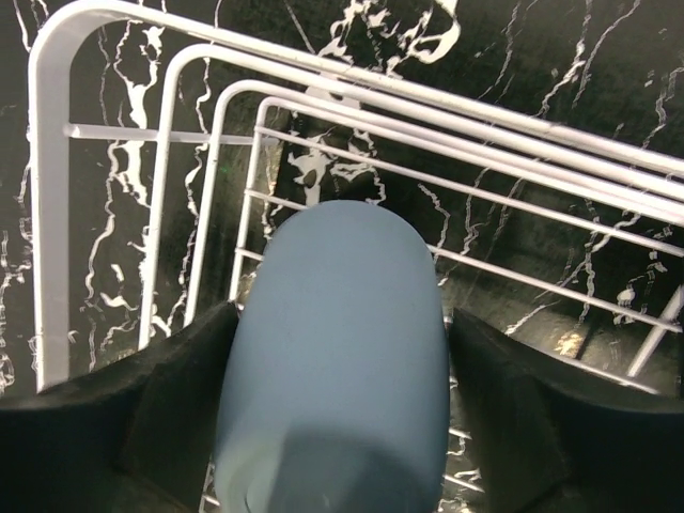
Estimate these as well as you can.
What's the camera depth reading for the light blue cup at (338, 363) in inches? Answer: 3.8
